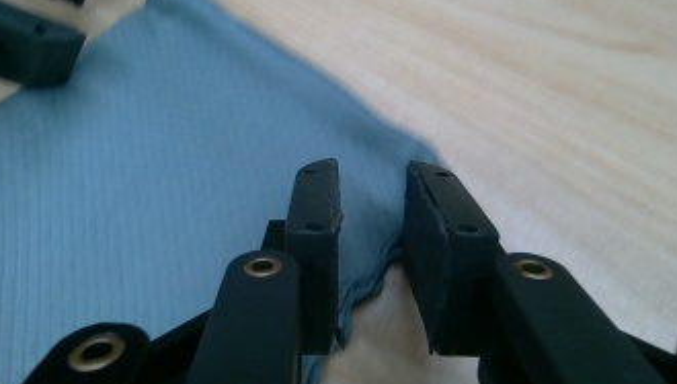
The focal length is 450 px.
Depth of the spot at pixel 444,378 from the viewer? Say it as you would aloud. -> One hundred one millimetres.
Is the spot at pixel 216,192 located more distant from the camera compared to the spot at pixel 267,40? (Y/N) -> N.
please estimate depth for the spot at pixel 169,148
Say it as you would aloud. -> One hundred twenty-five millimetres.
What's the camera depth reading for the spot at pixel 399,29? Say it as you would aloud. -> One hundred fifty-one millimetres.
